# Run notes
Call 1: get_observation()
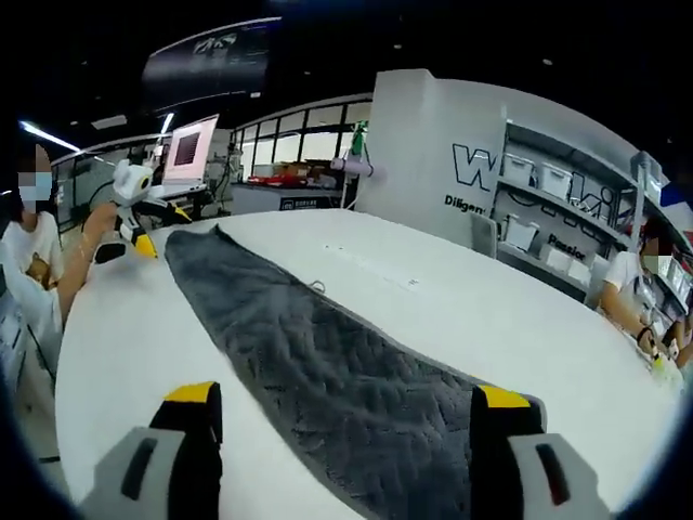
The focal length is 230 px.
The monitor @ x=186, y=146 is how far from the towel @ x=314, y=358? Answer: 85.4 cm
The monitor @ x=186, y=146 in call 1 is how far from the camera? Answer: 56.0 cm
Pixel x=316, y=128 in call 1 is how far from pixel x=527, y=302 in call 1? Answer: 432.1 cm
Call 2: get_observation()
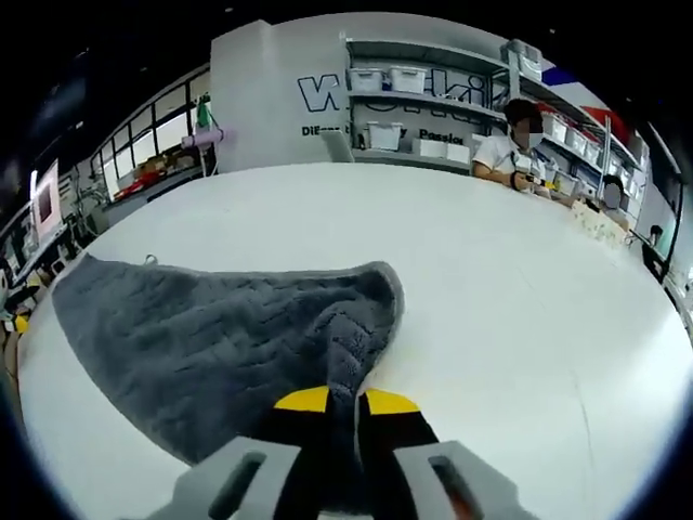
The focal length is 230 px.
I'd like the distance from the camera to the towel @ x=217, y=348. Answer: 12.2 cm
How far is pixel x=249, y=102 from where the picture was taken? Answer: 180.8 cm
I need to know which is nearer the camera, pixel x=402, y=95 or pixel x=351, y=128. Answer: pixel x=402, y=95
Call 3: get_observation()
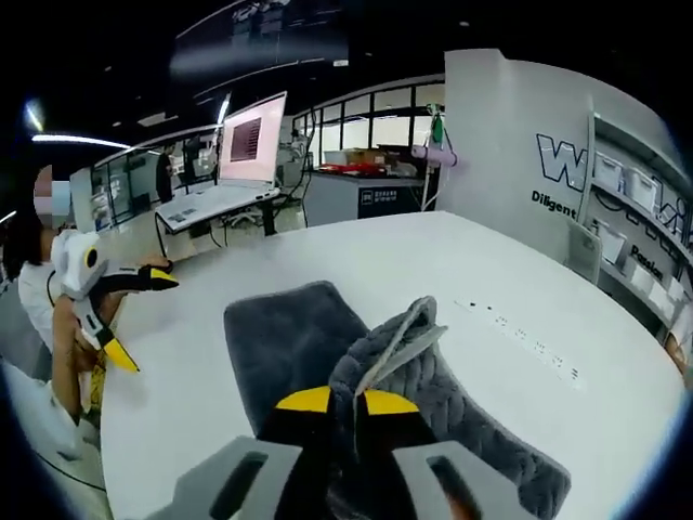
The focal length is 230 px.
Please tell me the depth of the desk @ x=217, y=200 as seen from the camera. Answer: 43.0 cm
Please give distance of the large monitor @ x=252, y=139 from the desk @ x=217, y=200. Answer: 18.9 cm
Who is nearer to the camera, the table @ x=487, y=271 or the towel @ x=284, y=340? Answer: the towel
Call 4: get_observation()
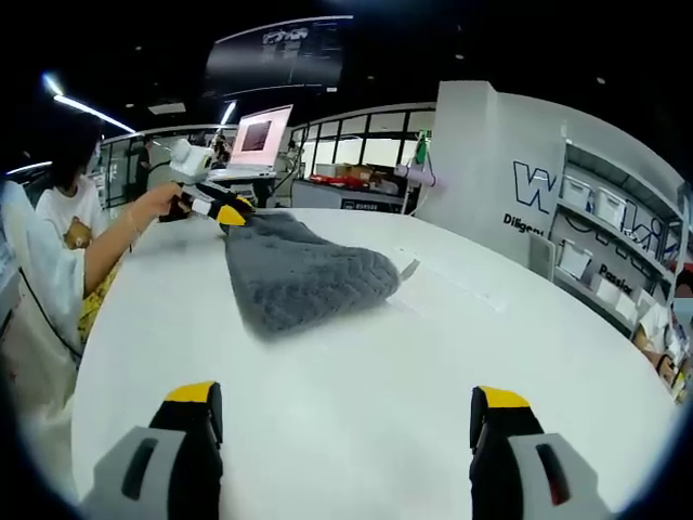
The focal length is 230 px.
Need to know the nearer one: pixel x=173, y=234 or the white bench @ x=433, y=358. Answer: the white bench @ x=433, y=358
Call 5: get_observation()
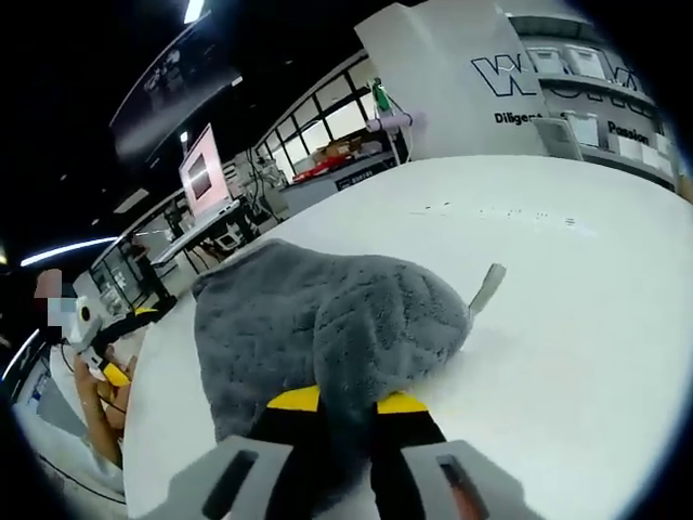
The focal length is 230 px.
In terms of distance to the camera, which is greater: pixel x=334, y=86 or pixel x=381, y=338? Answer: pixel x=334, y=86
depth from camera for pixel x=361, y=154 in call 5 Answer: 223.7 cm
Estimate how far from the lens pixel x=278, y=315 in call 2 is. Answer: 14.2 cm
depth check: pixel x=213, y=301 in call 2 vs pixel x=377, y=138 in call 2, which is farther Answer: pixel x=377, y=138 in call 2
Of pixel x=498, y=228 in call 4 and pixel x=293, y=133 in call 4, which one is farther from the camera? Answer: pixel x=293, y=133 in call 4
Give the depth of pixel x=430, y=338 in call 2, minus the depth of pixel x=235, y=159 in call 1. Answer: -331.2 cm
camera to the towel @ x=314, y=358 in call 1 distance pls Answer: 20.2 cm
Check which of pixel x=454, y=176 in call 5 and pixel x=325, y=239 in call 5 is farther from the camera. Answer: pixel x=454, y=176 in call 5
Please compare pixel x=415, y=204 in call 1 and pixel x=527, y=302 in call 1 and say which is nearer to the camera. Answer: pixel x=527, y=302 in call 1
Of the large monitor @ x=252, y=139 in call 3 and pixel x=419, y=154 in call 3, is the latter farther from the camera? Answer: yes
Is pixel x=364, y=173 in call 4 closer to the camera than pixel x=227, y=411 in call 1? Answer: no
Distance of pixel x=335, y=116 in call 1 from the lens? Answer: 320.2 cm
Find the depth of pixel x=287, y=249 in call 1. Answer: 50.6 cm
